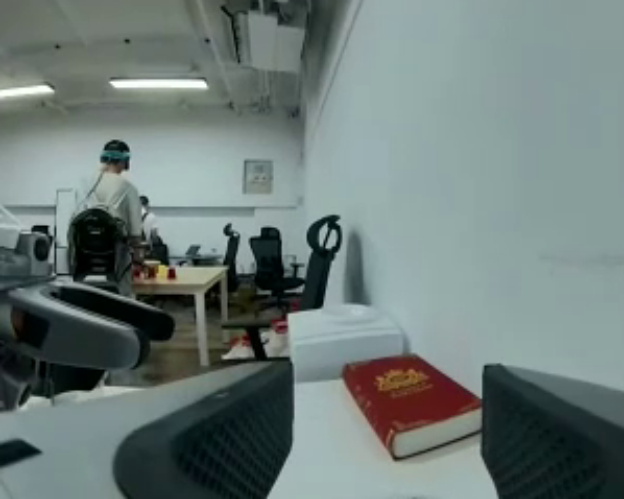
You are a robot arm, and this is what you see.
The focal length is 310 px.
Q1. What distance separates pixel <324, 245> from the camera?
A1. 1340 mm

Q2. What distance separates pixel <309, 360> from the camera?
A2. 759 mm

Q3. What distance separates pixel <464, 84> from the camera?
A3. 470 mm

Q4. What distance separates pixel <516, 460> from the camera?
A4. 67 mm

Q5. What distance separates pixel <370, 55> from the camera?
A5. 1077 mm

Q6. What distance separates pixel <266, 218> from the camera?
A6. 5203 mm

Q7. Tell me the distance from the viewpoint to pixel <257, 113>.
A7. 5024 mm

